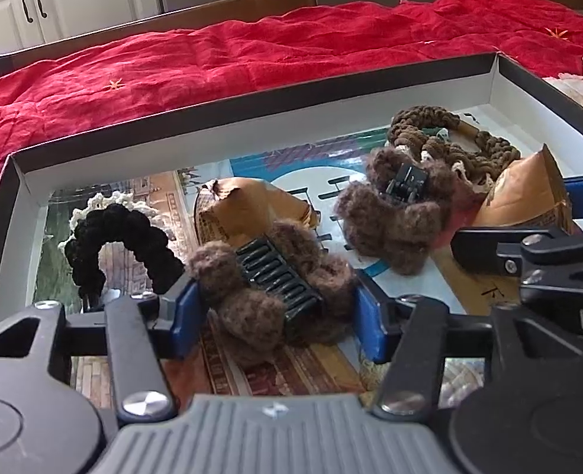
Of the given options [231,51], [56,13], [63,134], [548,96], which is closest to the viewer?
[548,96]

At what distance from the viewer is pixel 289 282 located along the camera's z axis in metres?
0.14

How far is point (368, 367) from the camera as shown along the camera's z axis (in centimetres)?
15.4

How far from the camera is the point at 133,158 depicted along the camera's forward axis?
0.740 ft

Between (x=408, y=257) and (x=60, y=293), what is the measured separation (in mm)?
152

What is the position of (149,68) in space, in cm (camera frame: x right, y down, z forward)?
(-12.3, -14.3, 34.5)

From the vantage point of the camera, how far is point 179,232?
204mm

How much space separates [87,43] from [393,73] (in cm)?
41.5

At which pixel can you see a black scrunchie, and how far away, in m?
(116, 232), 0.157 m

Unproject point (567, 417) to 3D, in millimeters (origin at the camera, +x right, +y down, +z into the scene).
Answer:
(43, 30, 55)

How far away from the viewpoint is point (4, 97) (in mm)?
334

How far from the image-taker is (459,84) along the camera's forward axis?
0.862 ft

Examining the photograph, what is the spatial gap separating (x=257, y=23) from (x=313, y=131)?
20.1 cm

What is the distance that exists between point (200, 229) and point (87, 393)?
0.263 feet

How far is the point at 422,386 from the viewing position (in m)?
0.07

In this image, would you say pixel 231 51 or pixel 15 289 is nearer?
pixel 15 289

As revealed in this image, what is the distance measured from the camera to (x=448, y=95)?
0.864 ft

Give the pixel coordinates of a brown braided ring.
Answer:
(453,144)

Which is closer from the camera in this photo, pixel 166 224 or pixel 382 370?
pixel 382 370
